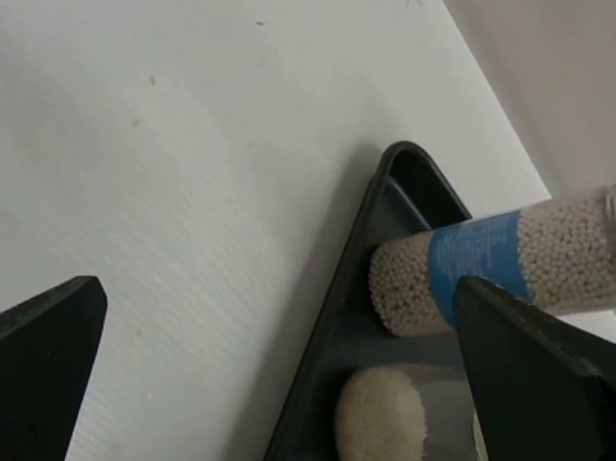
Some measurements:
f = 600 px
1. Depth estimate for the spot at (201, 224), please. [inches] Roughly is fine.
The camera is 11 in from the spot at (201, 224).
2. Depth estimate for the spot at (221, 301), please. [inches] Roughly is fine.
The camera is 10 in from the spot at (221, 301).
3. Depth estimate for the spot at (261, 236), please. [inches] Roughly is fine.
The camera is 12 in from the spot at (261, 236).
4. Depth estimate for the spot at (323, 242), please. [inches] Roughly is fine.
The camera is 13 in from the spot at (323, 242).
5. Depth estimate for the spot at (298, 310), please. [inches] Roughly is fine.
The camera is 12 in from the spot at (298, 310).
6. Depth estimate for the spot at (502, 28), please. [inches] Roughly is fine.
The camera is 22 in from the spot at (502, 28).
